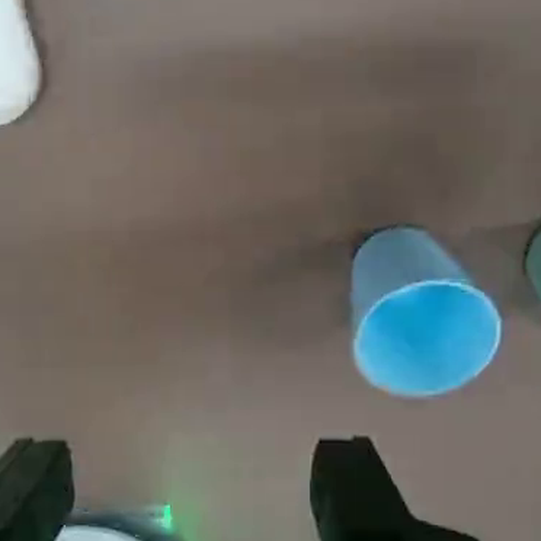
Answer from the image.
To grasp the blue cup, what opening width is needed?
Options: 4 centimetres | 13 centimetres | 8 centimetres
-> 8 centimetres
Quick one: depth of the blue cup?
Options: 86 centimetres | 37 centimetres | 56 centimetres
-> 37 centimetres
